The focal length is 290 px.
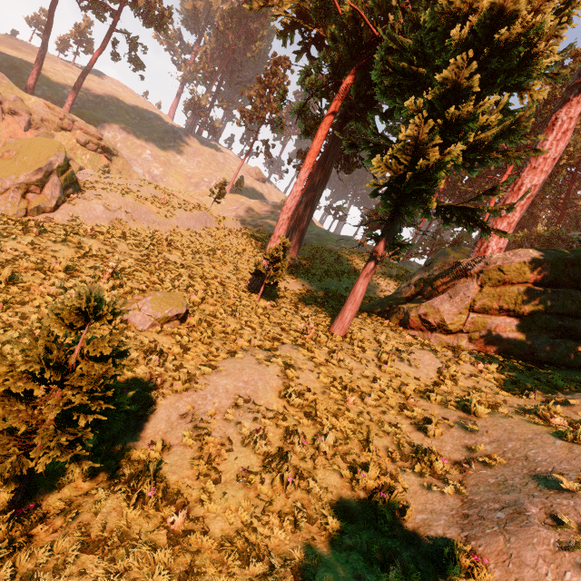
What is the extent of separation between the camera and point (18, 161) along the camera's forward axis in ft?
52.2

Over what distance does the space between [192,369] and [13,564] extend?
4.64 metres

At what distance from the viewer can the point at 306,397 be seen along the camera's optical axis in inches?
296

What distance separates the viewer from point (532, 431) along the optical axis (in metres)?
6.24

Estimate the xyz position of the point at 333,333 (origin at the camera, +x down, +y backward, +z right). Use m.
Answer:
(1.96, -13.23, 1.96)

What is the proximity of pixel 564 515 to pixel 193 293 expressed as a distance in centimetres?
1202

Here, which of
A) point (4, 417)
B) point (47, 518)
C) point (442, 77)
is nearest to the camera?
point (4, 417)

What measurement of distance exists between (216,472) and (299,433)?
1785mm

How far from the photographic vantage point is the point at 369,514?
4.92 meters

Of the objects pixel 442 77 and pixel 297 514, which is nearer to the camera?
pixel 297 514

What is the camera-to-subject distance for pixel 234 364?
8.34 m

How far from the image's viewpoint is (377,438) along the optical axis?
22.0 feet

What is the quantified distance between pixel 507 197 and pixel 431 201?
824cm

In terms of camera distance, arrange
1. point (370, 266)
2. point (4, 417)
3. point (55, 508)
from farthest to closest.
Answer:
point (370, 266) > point (55, 508) > point (4, 417)

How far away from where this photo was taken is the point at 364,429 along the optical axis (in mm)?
6871

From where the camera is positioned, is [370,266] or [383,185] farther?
[370,266]

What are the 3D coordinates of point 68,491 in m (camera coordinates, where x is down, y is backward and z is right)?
(3.35, -4.84, -3.69)

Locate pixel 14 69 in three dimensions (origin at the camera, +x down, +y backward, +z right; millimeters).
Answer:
(-35051, -46062, -43687)

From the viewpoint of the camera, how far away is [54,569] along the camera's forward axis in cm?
372

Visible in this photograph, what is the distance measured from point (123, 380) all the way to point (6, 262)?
7.39 meters

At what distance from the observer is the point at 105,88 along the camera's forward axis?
63.8 metres

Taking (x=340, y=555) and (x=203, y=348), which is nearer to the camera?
(x=340, y=555)

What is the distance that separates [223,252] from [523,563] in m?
19.3
